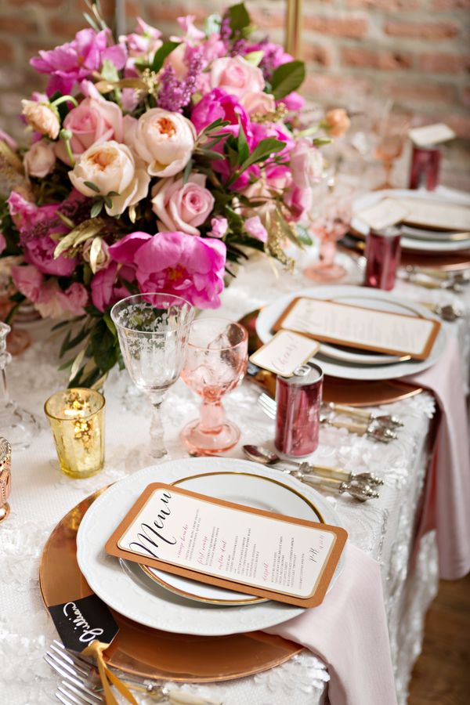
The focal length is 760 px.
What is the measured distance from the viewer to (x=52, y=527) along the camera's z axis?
885mm

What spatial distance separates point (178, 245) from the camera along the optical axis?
1038mm

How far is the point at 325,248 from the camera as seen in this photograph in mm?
1575

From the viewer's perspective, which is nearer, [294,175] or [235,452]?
[235,452]

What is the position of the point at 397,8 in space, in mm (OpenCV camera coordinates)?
(485, -1027, 2264)

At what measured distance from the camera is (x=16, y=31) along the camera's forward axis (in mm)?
2746

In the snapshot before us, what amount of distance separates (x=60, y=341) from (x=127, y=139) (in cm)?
39

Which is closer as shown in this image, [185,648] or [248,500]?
[185,648]

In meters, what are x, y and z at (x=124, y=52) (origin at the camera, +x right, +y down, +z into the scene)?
(-0.17, -0.46, 1.16)

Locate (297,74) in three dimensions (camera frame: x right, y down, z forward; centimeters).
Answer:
(11, -49, 132)

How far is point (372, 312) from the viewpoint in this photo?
1.31m

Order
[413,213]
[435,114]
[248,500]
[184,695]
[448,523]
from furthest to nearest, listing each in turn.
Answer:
[435,114]
[413,213]
[448,523]
[248,500]
[184,695]

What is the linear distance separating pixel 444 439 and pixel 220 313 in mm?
460

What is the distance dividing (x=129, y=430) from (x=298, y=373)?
0.85 feet

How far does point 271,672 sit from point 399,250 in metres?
0.95

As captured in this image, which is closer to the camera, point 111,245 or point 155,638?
point 155,638

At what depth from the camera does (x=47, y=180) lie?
3.82ft

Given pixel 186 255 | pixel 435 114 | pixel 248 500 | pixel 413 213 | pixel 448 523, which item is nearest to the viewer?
pixel 248 500

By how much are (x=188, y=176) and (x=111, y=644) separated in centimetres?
65

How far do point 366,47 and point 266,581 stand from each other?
6.63 feet

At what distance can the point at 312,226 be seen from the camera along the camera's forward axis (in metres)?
1.54

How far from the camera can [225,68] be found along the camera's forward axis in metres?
1.17

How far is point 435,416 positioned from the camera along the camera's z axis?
3.98ft
